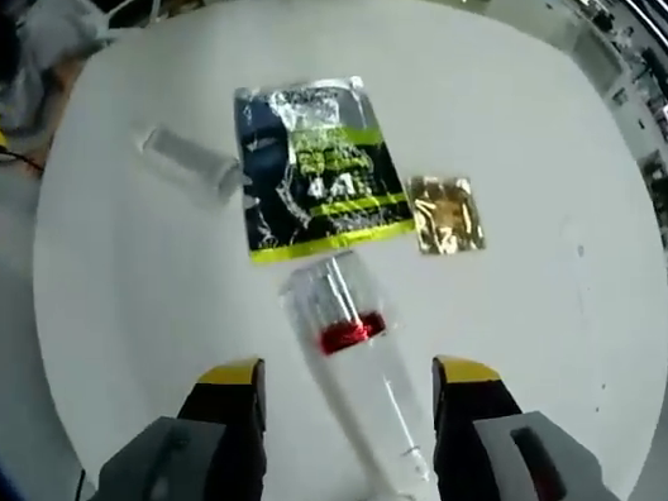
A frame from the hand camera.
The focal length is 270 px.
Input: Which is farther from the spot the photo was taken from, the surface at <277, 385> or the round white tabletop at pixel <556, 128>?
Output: The round white tabletop at pixel <556, 128> is further.
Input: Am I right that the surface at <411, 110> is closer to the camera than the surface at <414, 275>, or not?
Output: nope
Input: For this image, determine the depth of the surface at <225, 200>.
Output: Close to 7.2 inches.
